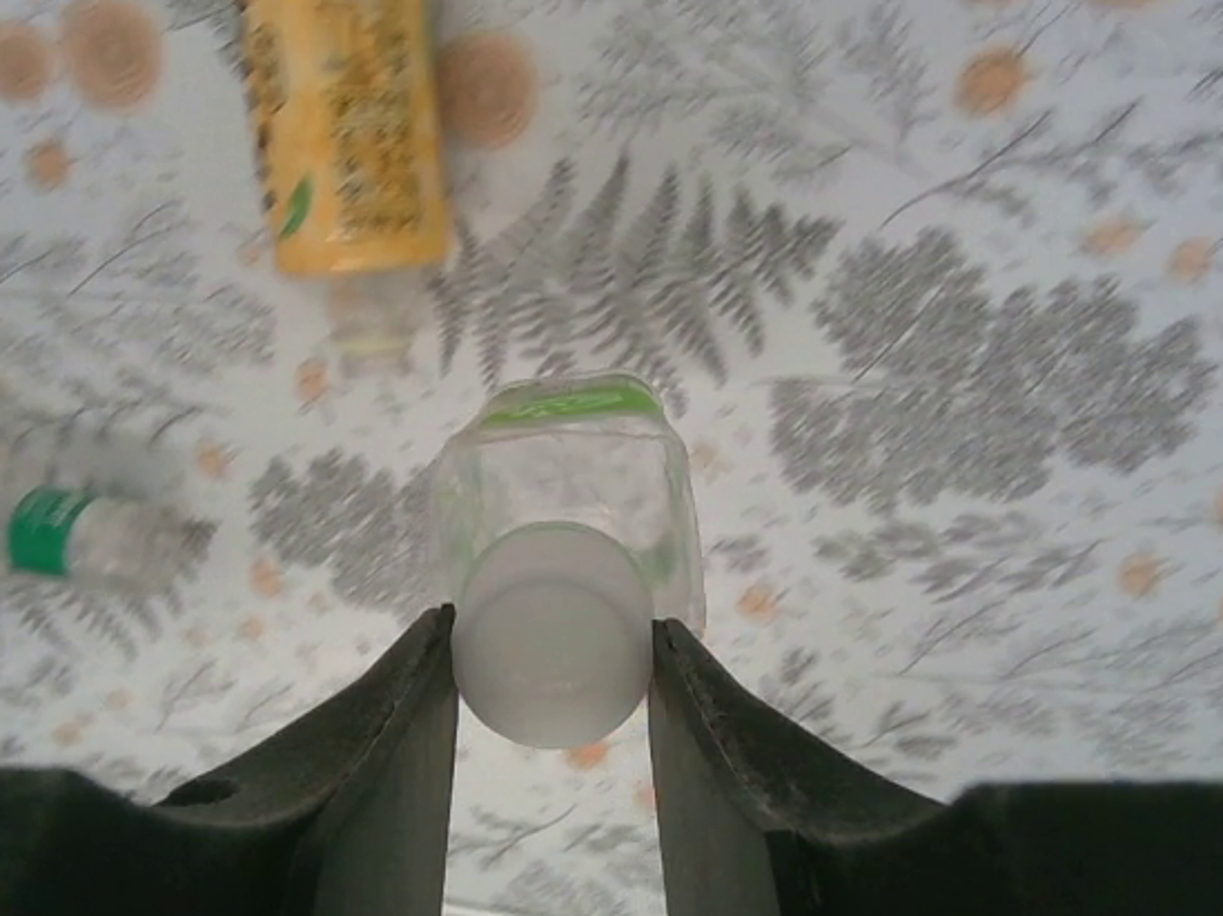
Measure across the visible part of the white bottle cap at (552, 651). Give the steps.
Physical size ≈ 3.7 cm
Endpoints: (552, 524), (552, 747)
Size in pixels = 747 − 524 = 223 px
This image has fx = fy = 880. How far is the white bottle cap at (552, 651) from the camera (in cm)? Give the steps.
Distance = focal length × physical size / size in pixels = 880 × 3.7 / 223 = 14.6 cm
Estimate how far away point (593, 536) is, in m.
0.146
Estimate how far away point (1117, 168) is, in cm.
29.6
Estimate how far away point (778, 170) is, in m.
0.312
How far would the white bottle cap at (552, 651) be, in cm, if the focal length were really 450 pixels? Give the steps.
Distance = focal length × physical size / size in pixels = 450 × 3.7 / 223 = 7.5 cm
